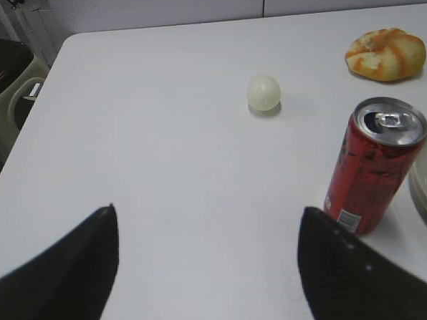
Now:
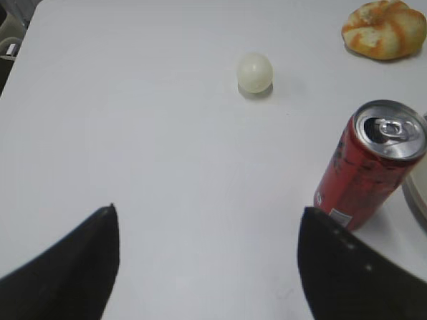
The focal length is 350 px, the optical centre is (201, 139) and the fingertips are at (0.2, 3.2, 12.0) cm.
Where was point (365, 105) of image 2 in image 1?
[364, 102]
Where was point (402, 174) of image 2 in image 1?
[404, 163]
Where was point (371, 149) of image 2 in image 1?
[371, 137]
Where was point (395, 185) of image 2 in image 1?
[399, 177]
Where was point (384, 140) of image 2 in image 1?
[384, 130]
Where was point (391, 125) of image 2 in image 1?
[389, 118]
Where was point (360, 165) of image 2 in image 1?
[362, 155]
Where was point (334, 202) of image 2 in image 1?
[343, 202]
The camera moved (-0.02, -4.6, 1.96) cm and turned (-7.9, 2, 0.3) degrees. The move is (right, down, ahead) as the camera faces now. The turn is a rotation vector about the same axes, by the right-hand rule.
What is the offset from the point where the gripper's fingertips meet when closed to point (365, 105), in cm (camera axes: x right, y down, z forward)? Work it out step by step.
Match in image 1: (364, 102)
Lens distortion: small
With the camera's turn undone = (364, 102) rotated by (7.9, -2, -0.3) degrees = (353, 52)
Shift in y = 52 − 105 = -53 px
Pixels from centre = 52 − 139 = -87 px
Depth = (focal length × move down − pixels from centre × move ahead) ÷ shift = (350 × (-4.6) − (-87) × 1.96) ÷ (-53) = (-1610 − (-170.52)) ÷ (-53) = -1439.48 ÷ (-53) = 27.2 cm
Right of the camera ≈ 12.6 cm
Down from the camera ≈ -2.6 cm
From the fingertips = (right, down, depth) − fingertips = (12.6, -2.6, 27.2) − (0.2, 3.2, 12.0) = (12.4, -5.8, 15.2) cm
Would closing now pinch that exact spot? no
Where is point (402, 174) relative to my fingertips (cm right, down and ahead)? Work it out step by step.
Match in image 1: (404, 163)
Lens distortion: small
With the camera's turn undone = (404, 163) rotated by (7.9, -2, -0.3) degrees = (388, 114)
Shift in y = 114 − 174 = -60 px
Pixels from centre = 114 − 139 = -25 px
Depth = (focal length × move down − pixels from centre × move ahead) ÷ shift = (350 × (-4.6) − (-25) × 1.96) ÷ (-60) = (-1610 − (-49)) ÷ (-60) = -1561 ÷ (-60) = 26.0 cm
Right of the camera ≈ 14.7 cm
Down from the camera ≈ 2.5 cm
From the fingertips = (right, down, depth) − fingertips = (14.7, 2.5, 26.0) − (0.2, 3.2, 12.0) = (14.5, -0.7, 14.0) cm
Would closing now pinch that exact spot? no
